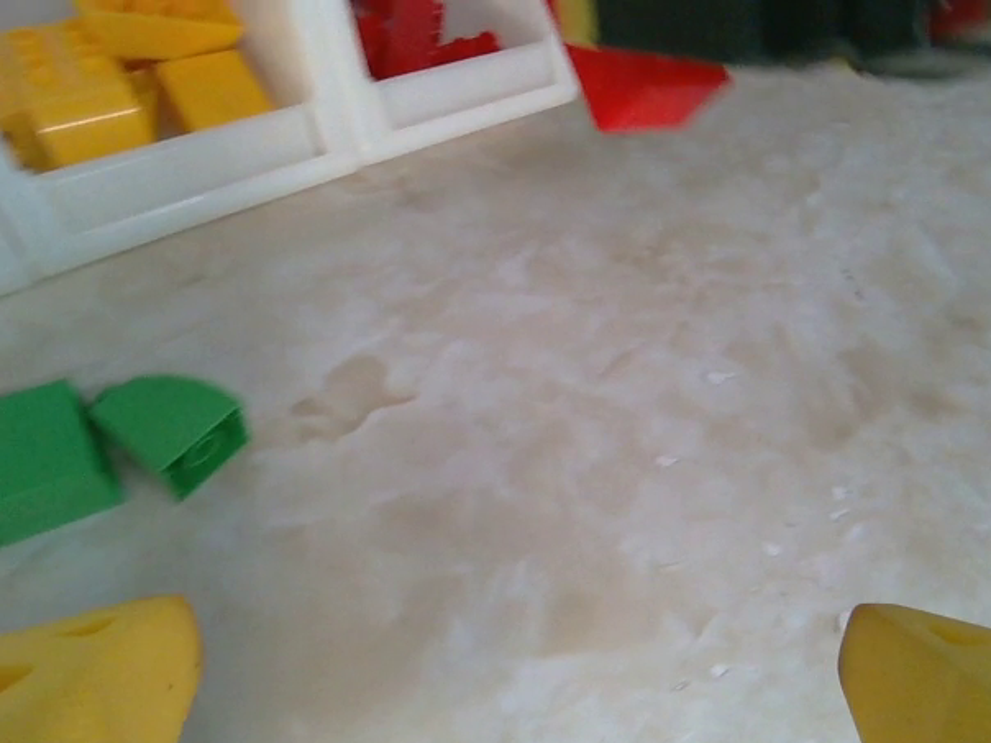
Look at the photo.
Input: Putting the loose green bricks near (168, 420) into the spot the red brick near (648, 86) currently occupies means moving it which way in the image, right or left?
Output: right
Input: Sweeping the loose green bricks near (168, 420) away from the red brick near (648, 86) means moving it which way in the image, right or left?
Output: left
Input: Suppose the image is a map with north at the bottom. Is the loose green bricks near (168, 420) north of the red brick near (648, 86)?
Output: yes
